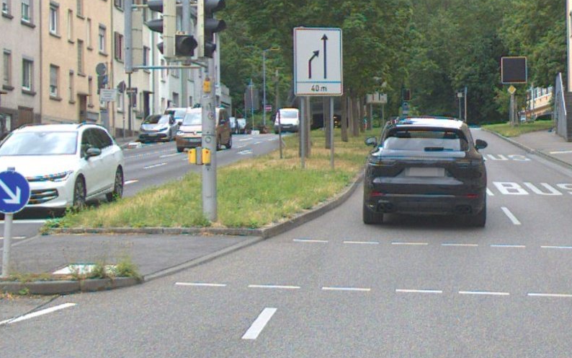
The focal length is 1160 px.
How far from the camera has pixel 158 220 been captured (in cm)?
1685

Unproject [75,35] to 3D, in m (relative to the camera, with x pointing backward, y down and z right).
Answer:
(-62.50, -7.15, -10.87)

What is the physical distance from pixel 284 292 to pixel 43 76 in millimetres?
47257

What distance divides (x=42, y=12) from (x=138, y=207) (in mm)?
40560

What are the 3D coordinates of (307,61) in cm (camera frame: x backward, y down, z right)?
(-2918, -278, 55)

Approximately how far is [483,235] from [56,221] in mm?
6135

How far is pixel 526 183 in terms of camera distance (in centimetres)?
2795

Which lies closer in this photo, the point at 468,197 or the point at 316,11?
the point at 468,197

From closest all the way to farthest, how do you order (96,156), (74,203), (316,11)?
1. (74,203)
2. (96,156)
3. (316,11)

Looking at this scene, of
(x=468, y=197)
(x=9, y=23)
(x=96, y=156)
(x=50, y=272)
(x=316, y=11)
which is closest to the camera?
(x=50, y=272)

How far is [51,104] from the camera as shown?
5852 cm

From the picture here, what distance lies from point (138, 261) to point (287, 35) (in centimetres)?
2236

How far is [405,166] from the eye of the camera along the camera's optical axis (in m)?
17.3

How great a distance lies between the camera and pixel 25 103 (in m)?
54.9

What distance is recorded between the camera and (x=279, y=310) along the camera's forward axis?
35.4 ft

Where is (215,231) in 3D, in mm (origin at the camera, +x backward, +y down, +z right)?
(-16579, 695, -962)

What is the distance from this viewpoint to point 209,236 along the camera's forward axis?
636 inches

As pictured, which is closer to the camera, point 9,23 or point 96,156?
point 96,156

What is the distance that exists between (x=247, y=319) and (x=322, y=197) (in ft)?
35.4

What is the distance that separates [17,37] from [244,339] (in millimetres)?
46451

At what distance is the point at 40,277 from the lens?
11.9 metres

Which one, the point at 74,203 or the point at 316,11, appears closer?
the point at 74,203

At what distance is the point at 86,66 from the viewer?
2537 inches
